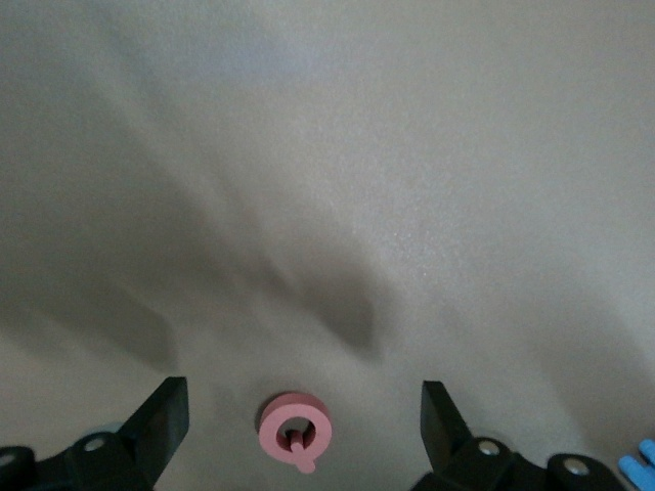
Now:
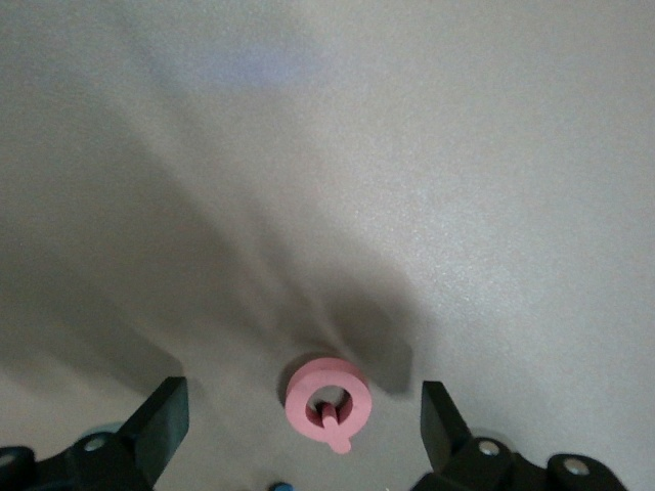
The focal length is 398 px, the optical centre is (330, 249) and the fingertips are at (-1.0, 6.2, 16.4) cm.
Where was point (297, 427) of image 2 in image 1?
[269, 451]
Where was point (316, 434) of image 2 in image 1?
[285, 457]
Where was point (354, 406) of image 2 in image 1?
[317, 433]
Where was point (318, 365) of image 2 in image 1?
[287, 400]
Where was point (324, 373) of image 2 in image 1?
[292, 407]
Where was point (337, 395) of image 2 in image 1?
[304, 424]
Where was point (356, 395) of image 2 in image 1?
[318, 424]
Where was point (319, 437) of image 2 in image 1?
[288, 460]
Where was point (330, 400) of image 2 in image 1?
[297, 428]
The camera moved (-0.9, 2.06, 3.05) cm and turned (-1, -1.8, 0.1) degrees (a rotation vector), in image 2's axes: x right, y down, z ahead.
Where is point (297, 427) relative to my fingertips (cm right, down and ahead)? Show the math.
Same point in image 1: (269, 451)
Lens distortion: small
With the camera's turn undone = (269, 451) rotated by (1, 1.8, -0.1) degrees = (283, 442)
Disparity in y = 442 - 427 = 15 px
Pixels from centre = 442 - 249 = 193 px
Depth = (focal length · move down - pixels from centre · move ahead) / disparity = (398 · 2.06 - 193 · 3.05) / 15 = (819.88 - 588.65) / 15 = 231.23 / 15 = 15.4 cm
Right of the camera = (x - centre x) · depth / focal length = (297 - 330) · 15.4 / 398 = -1.3 cm
Down from the camera = (y - centre y) · depth / focal length = (427 - 249) · 15.4 / 398 = 6.9 cm
Offset = (right, down, depth) - fingertips = (-1.3, 6.9, 15.4) - (-1.0, 6.2, 16.4) = (-0.3, 0.7, -1.0) cm
Is that point where the fingertips would close? yes
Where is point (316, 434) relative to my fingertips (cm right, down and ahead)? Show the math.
Same point in image 1: (285, 457)
Lens distortion: small
With the camera's turn undone = (285, 457) rotated by (1, 1.8, -0.1) degrees = (298, 448)
Disparity in x = 298 - 316 = -18 px
Pixels from centre = 298 - 330 = -32 px
Depth = (focal length · move right - pixels from centre · move ahead) / disparity = (398 · (-0.9) - (-32) · 3.05) / (-18) = (-358.2 - (-97.6)) / (-18) = -260.6 / (-18) = 14.5 cm
Right of the camera = (x - centre x) · depth / focal length = (316 - 330) · 14.5 / 398 = -0.5 cm
Down from the camera = (y - centre y) · depth / focal length = (434 - 249) · 14.5 / 398 = 6.7 cm
Offset = (right, down, depth) - fingertips = (-0.5, 6.7, 14.5) - (-1.0, 6.2, 16.4) = (0.5, 0.5, -1.9) cm
Is that point where the fingertips would close? yes
